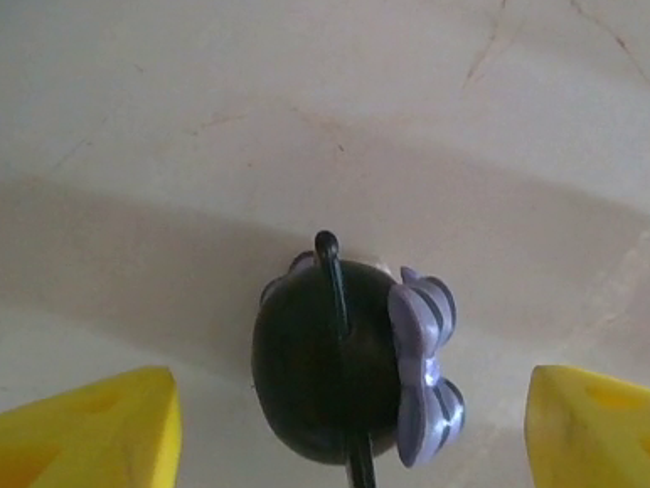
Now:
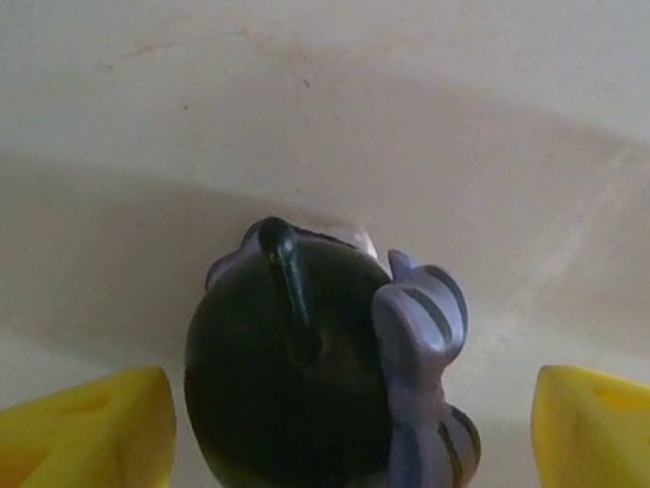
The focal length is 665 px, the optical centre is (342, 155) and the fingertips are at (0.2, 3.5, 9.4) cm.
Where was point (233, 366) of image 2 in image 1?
[287, 344]
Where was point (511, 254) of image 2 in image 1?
[498, 288]
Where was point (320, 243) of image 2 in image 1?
[350, 263]
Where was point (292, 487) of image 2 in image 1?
[329, 430]
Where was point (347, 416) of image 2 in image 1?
[370, 379]
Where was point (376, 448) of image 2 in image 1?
[389, 407]
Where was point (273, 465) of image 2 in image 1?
[317, 413]
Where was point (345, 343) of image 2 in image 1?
[368, 328]
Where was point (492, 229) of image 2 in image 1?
[484, 266]
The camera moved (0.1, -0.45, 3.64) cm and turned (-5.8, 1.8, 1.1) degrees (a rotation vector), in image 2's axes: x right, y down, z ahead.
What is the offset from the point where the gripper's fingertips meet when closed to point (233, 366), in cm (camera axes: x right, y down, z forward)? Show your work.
In image 1: (287, 344)
Lens distortion: small
Corrected for the turn = (287, 344) rotated by (5.8, -1.8, -1.1) degrees = (270, 275)
Disparity in y = 275 − 366 = -91 px
Pixels from centre = 275 − 155 = 120 px
Depth = (focal length × move down − pixels from centre × move ahead) / disparity = (665 × (-0.45) − 120 × 3.64) / (-91) = (-299.25 − 436.8) / (-91) = -736.05 / (-91) = 8.1 cm
Right of the camera = (x − centre x) × depth / focal length = (233 − 342) × 8.1 / 665 = -1.3 cm
Down from the camera = (y − centre y) × depth / focal length = (366 − 155) × 8.1 / 665 = 2.6 cm
Offset = (right, down, depth) − fingertips = (-1.3, 2.6, 8.1) − (0.2, 3.5, 9.4) = (-1.5, -0.9, -1.3) cm
Between the fingers? maybe
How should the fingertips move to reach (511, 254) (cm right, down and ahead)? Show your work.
In image 1: (498, 288)
Lens distortion: small
Corrected for the turn = (498, 288) rotated by (5.8, -1.8, -1.1) degrees = (476, 216)
Disparity in y = 216 − 254 = -38 px
Pixels from centre = 216 − 155 = 61 px
Depth = (focal length × move down − pixels from centre × move ahead) / disparity = (665 × (-0.45) − 61 × 3.64) / (-38) = (-299.25 − 222.04) / (-38) = -521.29 / (-38) = 13.7 cm
Right of the camera = (x − centre x) × depth / focal length = (511 − 342) × 13.7 / 665 = 3.5 cm
Down from the camera = (y − centre y) × depth / focal length = (254 − 155) × 13.7 / 665 = 2.0 cm
Offset = (right, down, depth) − fingertips = (3.5, 2.0, 13.7) − (0.2, 3.5, 9.4) = (3.3, -1.5, 4.3) cm
Between the fingers? no
